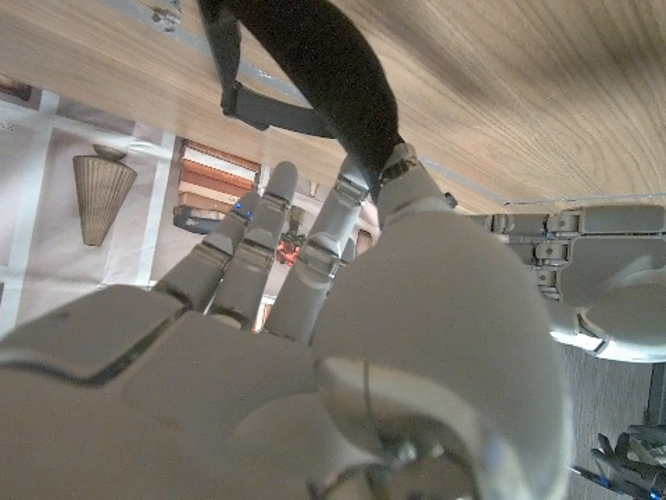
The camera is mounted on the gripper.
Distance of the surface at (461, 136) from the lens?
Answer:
366 millimeters
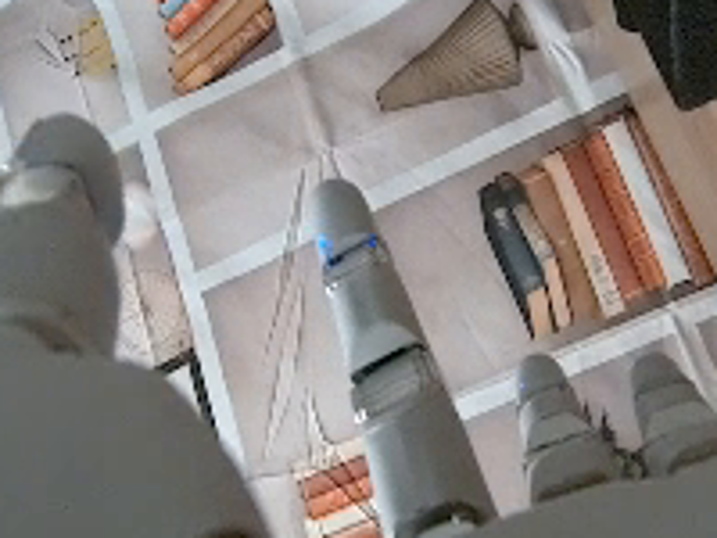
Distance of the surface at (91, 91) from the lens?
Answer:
766 millimeters
